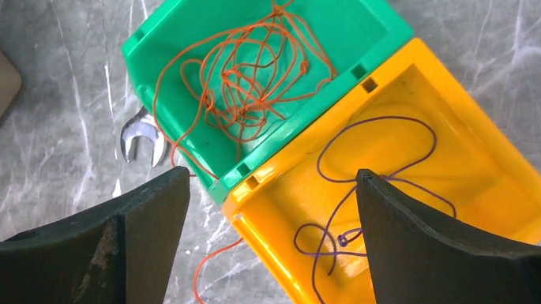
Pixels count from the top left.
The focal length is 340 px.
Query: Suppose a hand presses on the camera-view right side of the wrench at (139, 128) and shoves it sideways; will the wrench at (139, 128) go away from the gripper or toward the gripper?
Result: Away from the gripper.
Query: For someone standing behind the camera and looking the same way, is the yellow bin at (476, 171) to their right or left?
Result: Right.
